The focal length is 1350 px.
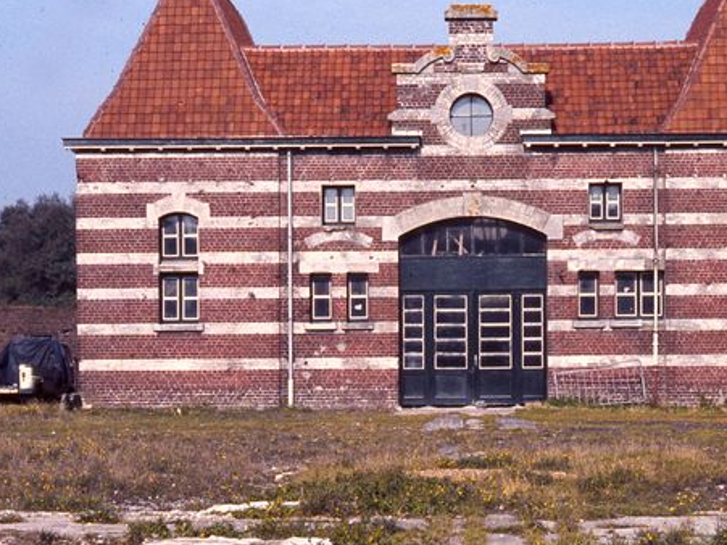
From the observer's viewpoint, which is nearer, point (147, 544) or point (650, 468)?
point (147, 544)

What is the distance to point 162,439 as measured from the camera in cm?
2312

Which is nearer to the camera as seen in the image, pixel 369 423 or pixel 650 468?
pixel 650 468

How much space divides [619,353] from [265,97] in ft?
35.5

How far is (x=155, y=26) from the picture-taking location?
3484cm

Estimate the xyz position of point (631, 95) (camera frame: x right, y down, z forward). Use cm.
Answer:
(666, -440, 3336)

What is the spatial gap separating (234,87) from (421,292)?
6.90m

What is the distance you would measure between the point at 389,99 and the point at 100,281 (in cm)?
837

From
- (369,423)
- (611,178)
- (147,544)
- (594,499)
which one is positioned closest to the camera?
(147,544)

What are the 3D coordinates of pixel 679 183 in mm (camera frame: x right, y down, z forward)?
(7645, -2171, 32327)

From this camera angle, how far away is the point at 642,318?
32.3 m

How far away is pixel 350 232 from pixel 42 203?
51.6 metres

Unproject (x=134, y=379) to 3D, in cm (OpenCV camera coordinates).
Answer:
(-556, 261, 3299)

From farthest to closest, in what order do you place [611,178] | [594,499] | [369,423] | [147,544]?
[611,178], [369,423], [594,499], [147,544]

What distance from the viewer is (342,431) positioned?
2545cm

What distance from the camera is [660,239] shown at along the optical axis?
32337mm

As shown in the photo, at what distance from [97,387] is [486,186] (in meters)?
10.6

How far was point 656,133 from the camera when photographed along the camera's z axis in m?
32.1

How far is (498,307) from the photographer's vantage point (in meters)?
32.7

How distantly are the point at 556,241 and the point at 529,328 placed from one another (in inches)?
87.6

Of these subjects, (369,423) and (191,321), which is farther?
(191,321)

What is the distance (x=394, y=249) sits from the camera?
107 feet

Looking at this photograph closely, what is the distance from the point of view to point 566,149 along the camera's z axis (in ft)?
106
